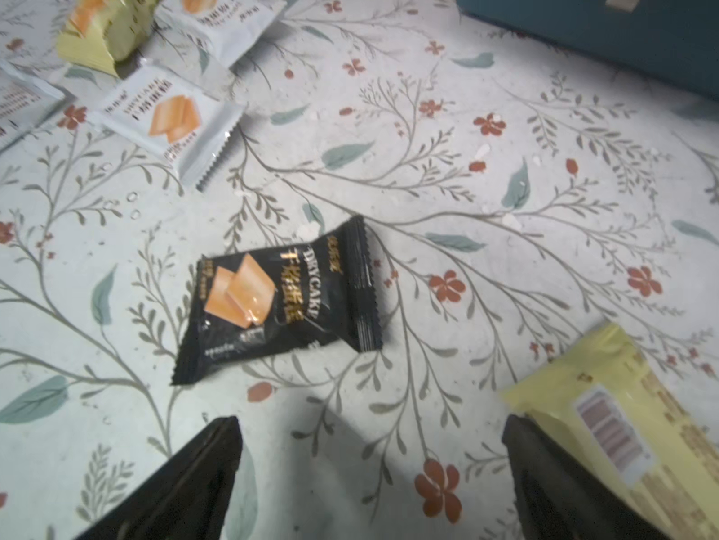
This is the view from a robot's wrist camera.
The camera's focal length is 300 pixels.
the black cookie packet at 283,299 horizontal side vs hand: left
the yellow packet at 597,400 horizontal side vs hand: right
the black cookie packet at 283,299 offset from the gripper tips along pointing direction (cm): 4.0
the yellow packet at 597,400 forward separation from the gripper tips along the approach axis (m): 0.014
